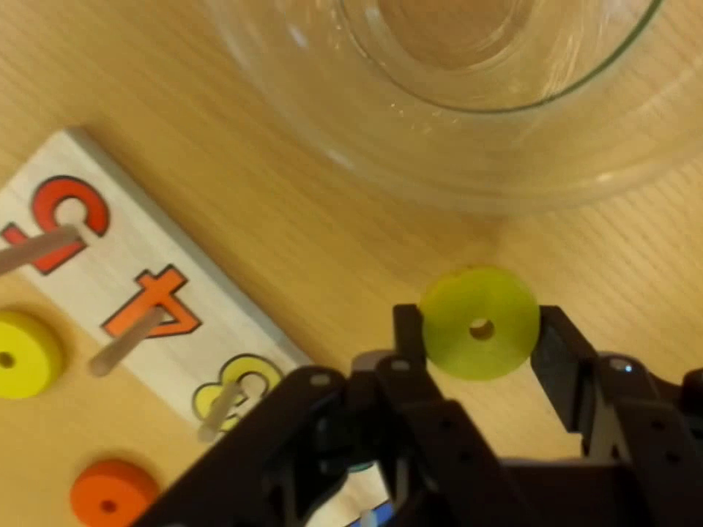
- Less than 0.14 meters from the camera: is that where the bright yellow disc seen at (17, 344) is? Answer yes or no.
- no
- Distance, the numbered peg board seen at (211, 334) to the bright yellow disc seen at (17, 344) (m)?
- Around 0.079 meters.
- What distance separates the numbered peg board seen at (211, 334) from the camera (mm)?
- Around 209 millimeters.
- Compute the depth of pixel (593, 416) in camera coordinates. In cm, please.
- The depth is 12.3 centimeters.
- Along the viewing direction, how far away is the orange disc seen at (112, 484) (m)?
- Estimated at 0.241 meters.
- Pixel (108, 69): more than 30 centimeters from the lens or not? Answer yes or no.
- no
